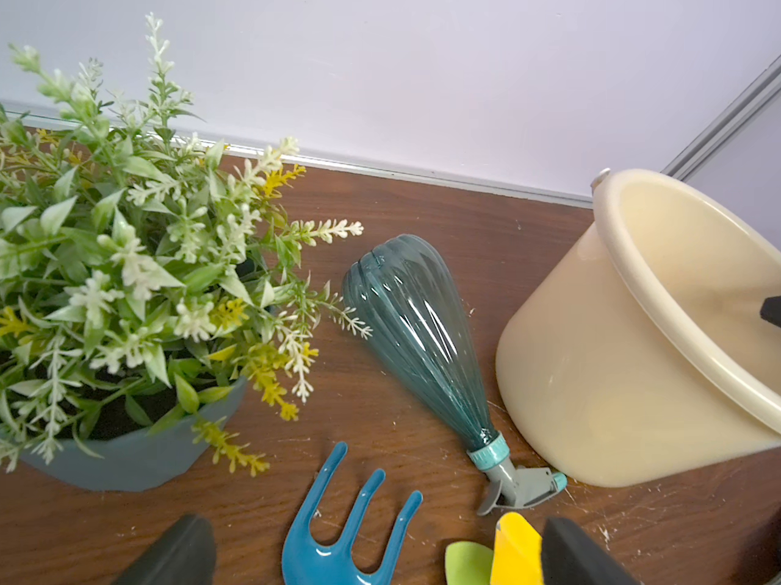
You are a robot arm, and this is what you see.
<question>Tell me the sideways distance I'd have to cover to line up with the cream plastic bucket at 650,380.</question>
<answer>That's 16.9 cm to the right.</answer>
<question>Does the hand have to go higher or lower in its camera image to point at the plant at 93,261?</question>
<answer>Up, as the camera sees it.</answer>
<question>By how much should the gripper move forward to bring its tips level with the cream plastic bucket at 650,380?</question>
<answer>Close to 13.6 cm.</answer>
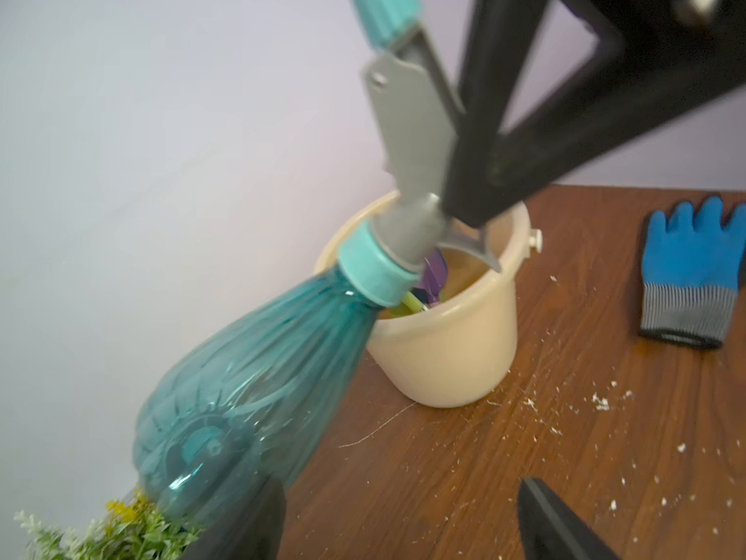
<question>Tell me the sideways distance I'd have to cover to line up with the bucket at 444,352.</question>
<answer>That's 4.6 cm to the right.</answer>
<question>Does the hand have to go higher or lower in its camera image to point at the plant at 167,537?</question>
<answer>Down, as the camera sees it.</answer>
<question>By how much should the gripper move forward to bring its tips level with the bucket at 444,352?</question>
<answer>Close to 18.1 cm.</answer>
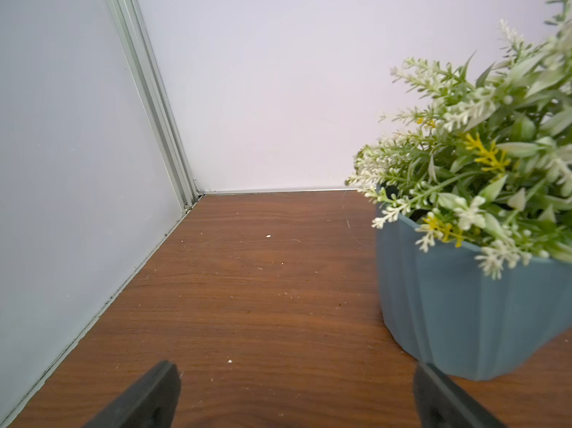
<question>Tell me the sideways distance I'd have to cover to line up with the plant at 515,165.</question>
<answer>That's 9.9 cm to the right.</answer>
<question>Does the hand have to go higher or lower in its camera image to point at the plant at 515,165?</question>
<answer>Up, as the camera sees it.</answer>
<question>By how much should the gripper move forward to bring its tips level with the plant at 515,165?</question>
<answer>Close to 4.6 cm.</answer>
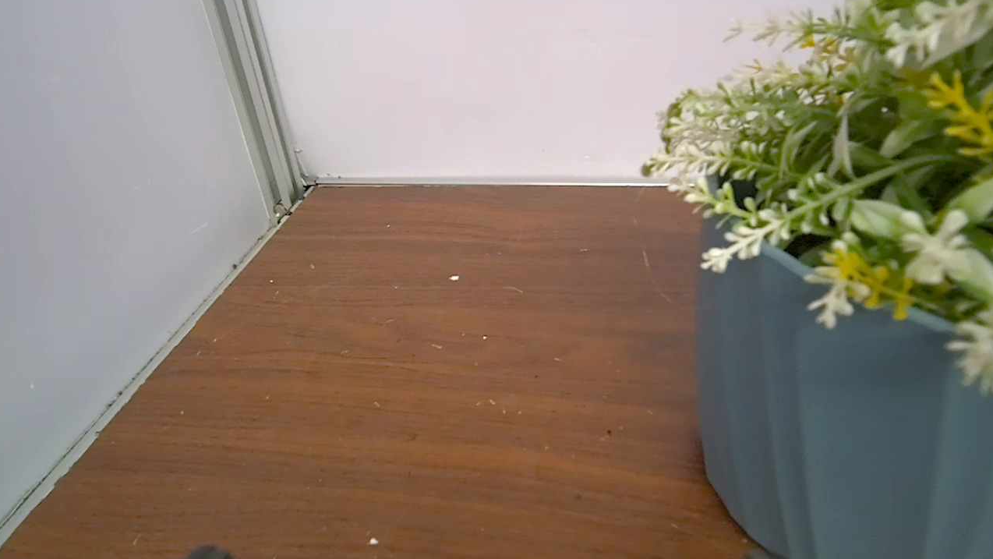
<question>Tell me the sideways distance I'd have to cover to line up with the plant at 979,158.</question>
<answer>That's 10.9 cm to the right.</answer>
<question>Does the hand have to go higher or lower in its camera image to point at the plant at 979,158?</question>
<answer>Up, as the camera sees it.</answer>
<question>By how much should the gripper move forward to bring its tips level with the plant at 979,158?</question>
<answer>Close to 4.8 cm.</answer>
